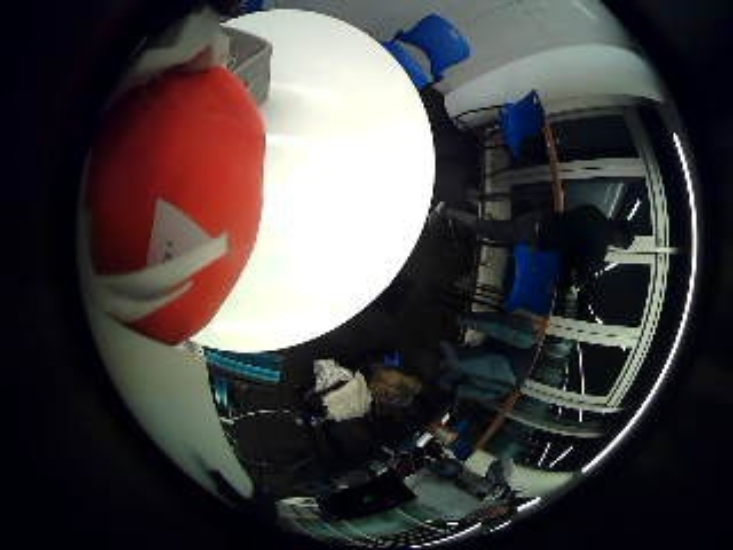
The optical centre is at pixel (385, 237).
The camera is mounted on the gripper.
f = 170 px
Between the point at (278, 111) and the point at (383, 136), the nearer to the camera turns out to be the point at (278, 111).
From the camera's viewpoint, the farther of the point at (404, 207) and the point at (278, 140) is the point at (404, 207).
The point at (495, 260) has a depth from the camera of 2147 mm.
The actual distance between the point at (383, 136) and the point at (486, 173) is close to 2471 mm.
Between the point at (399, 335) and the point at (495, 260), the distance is 1697 mm.
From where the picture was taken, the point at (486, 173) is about 2276 mm away.
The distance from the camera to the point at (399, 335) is 1438 mm.
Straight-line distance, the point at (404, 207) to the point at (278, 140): 372 mm.
